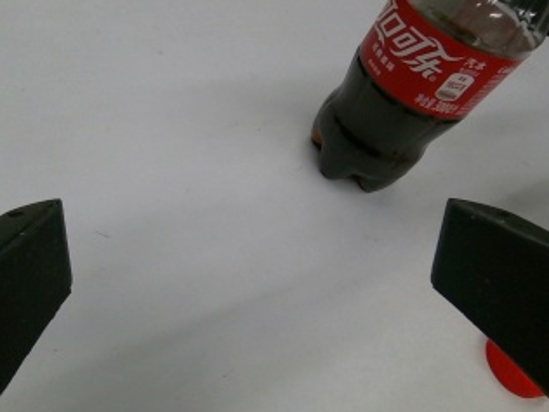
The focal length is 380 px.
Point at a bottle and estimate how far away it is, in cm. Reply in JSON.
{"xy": [443, 47], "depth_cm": 14.8}
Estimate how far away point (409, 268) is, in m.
0.202
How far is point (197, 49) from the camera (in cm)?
25.1
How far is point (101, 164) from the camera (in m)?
0.185
